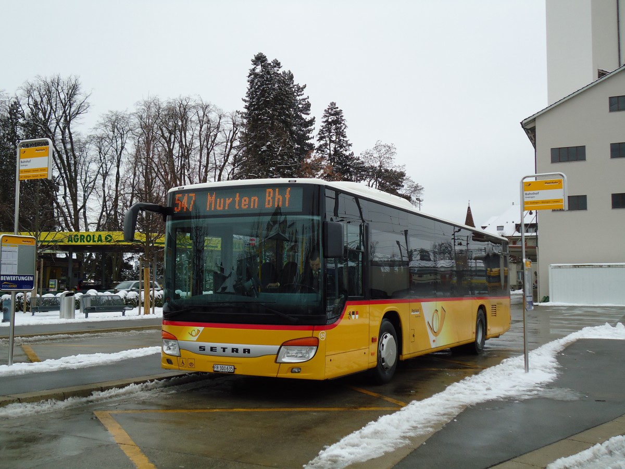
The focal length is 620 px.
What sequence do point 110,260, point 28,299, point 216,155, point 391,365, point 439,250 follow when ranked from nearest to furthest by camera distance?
point 391,365 → point 439,250 → point 28,299 → point 216,155 → point 110,260

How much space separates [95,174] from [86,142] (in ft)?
10.1

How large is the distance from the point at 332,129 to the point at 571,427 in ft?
200

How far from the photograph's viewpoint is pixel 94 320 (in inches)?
949

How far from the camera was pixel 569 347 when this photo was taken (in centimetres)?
1492

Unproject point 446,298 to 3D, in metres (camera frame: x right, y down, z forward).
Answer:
(2.64, 1.26, 12.19)

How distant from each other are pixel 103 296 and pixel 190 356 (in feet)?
70.9

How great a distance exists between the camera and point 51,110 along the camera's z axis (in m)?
49.7

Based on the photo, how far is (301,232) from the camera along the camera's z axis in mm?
7930

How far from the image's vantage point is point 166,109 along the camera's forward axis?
1788 inches

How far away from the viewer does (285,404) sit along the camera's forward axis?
26.7ft

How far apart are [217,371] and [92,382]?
2073mm

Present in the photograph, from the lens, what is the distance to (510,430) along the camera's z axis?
6594 millimetres

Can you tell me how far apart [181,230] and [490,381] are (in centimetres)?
511

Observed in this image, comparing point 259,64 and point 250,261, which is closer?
point 250,261

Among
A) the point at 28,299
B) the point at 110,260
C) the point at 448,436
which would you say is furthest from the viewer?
the point at 110,260

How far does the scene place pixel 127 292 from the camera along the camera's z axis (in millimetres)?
38688

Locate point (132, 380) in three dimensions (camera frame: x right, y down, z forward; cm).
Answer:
(-264, 213, 902)

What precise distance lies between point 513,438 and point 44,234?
42.6 meters

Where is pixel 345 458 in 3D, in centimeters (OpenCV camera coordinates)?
(28, 194, 534)

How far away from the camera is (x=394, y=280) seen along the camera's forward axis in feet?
32.4

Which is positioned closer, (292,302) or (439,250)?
(292,302)

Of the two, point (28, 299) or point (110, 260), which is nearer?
point (28, 299)
